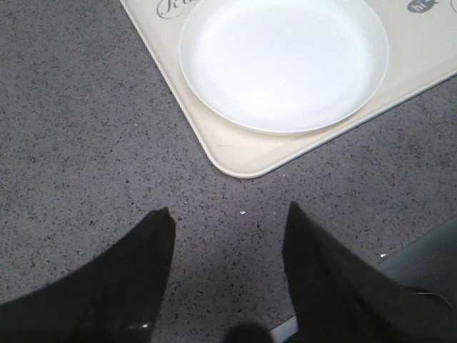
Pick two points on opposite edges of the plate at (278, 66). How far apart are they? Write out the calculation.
Real size ≈ 17.8 cm
Edge pixels: (181, 66), (386, 66)
Apparent size = 386 - 181 = 205 px
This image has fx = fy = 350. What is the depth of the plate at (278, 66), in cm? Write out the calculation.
Distance = focal length * real size / apparent size = 350 * 17.8 / 205 = 30.4 cm
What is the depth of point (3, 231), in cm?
27.3
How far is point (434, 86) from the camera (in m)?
0.309
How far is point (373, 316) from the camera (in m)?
0.067
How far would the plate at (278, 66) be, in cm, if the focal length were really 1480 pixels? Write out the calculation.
Distance = focal length * real size / apparent size = 1480 * 17.8 / 205 = 128.5 cm
